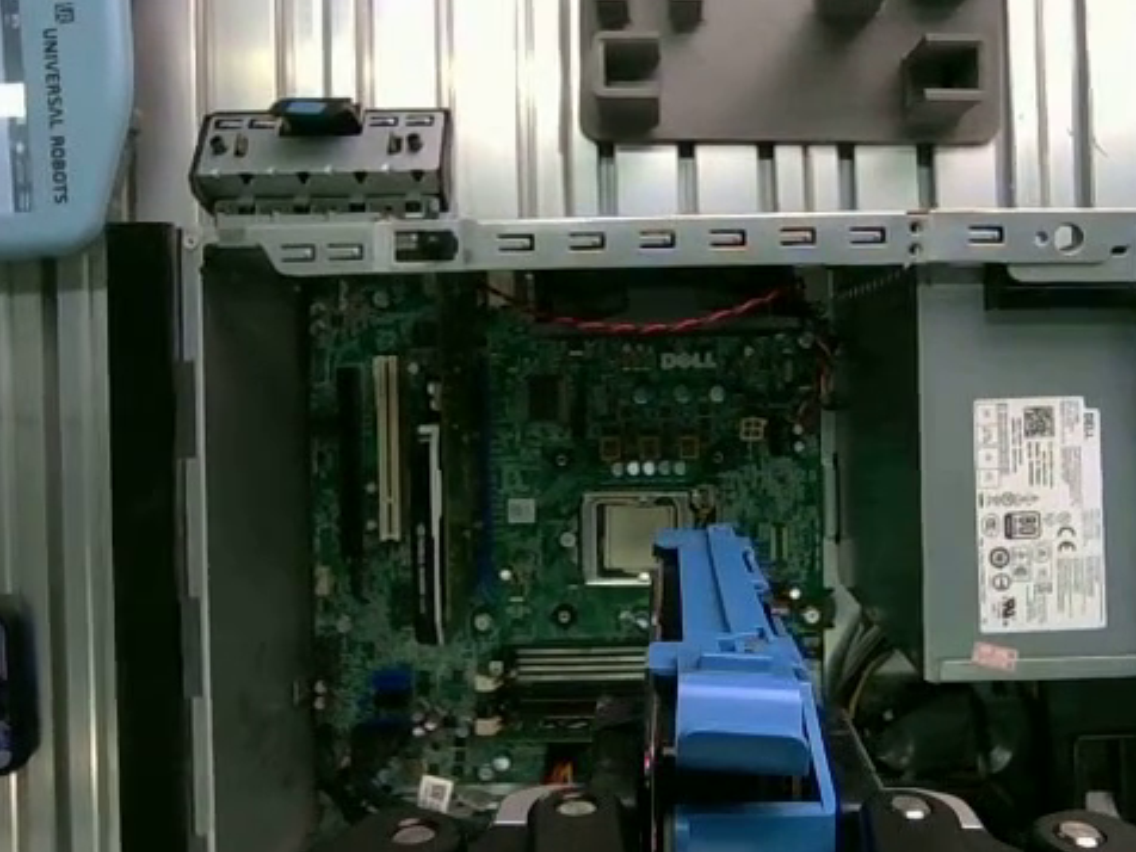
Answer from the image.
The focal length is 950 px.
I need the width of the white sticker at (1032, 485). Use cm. Maybe 4.2 cm.
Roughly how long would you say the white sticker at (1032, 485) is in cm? It measures roughly 7.8 cm.
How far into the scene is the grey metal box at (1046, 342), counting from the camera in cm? Its depth is about 31.2 cm.
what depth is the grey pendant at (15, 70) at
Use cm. It's about 42.3 cm away.
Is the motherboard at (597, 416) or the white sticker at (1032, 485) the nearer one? The white sticker.
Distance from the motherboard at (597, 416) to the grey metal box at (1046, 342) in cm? About 21.2 cm apart.
